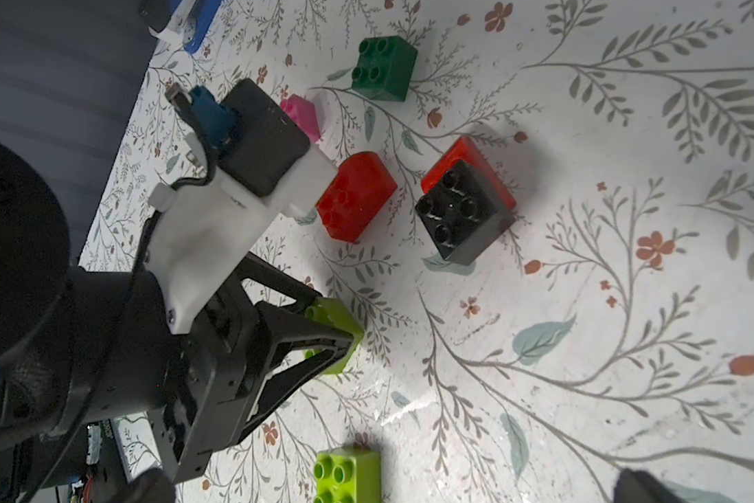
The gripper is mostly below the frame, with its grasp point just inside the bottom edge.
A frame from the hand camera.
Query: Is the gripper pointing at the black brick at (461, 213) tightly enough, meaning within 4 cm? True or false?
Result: true
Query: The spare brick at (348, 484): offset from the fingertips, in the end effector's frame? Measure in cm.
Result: Measured from the fingertips in the end effector's frame, the spare brick at (348, 484) lies 2.8 cm left, 13.1 cm down and 10.1 cm forward.
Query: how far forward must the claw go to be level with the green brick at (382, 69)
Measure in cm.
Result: Roughly 23.0 cm ahead of the tips.
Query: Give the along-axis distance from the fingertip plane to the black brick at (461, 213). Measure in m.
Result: It's 0.123 m.
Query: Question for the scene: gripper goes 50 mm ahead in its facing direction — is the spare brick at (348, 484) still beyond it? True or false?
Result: true
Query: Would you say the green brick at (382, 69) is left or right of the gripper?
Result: Pretty sure it's left.
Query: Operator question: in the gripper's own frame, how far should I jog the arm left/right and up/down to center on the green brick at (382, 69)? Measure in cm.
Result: Move the gripper 1.2 cm left and 4.6 cm up.
